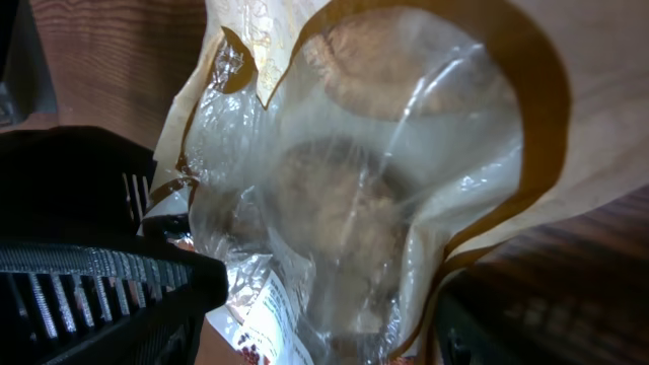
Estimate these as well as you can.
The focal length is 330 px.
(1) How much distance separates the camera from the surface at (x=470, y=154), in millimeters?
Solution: From where the picture was taken, the surface at (x=470, y=154) is about 76 mm away.
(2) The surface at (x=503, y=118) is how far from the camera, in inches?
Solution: Measured from the camera, the surface at (x=503, y=118) is 2.8 in away.
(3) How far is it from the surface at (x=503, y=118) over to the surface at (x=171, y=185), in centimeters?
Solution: The direct distance between the surface at (x=503, y=118) and the surface at (x=171, y=185) works out to 13.2 cm.
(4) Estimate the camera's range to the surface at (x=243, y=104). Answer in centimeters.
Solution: From the lens, the surface at (x=243, y=104) is about 12.8 cm away.
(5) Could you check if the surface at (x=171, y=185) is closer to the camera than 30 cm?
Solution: Yes.
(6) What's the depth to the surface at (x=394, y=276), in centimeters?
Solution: From where the picture was taken, the surface at (x=394, y=276) is about 9.3 cm away.
